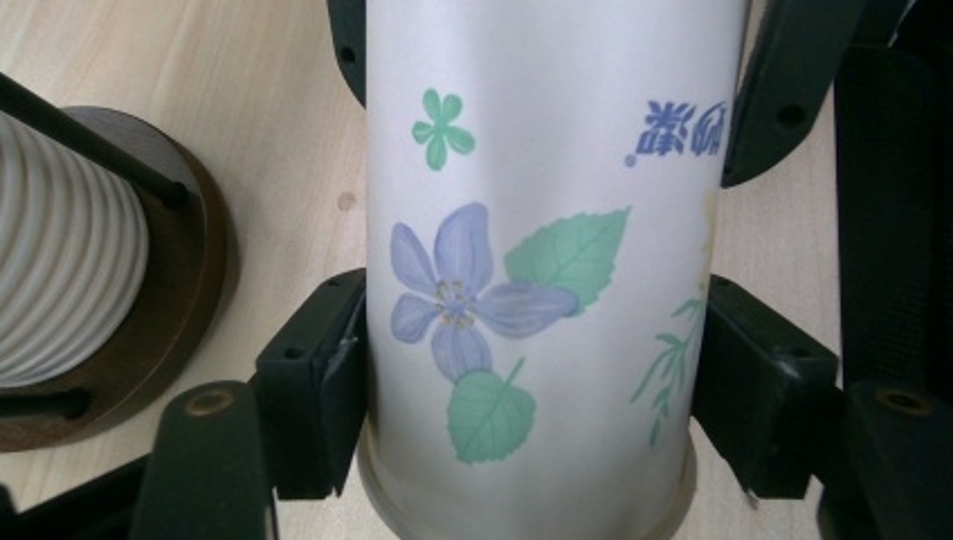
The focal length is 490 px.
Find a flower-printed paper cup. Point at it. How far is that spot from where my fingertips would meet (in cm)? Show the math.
Where the fingertips would meet: at (518, 302), depth ≈ 11.4 cm
Flower-printed paper cup: at (551, 104), depth ≈ 4.9 cm
Ahead = object depth − fingertip depth = 4.9 − 11.4 = -6.5 cm
Right of the fingertips ≈ -0.2 cm
Down from the fingertips ≈ -2.4 cm
Straight-line distance = √(ahead² + right² + down²) = √((-6.5)² + (-0.2)² + (-2.4)²) = 6.9 cm
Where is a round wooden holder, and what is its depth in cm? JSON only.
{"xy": [124, 376], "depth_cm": 13.6}
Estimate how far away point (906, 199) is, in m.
0.18
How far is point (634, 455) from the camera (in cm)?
6.1
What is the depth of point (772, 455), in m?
0.06
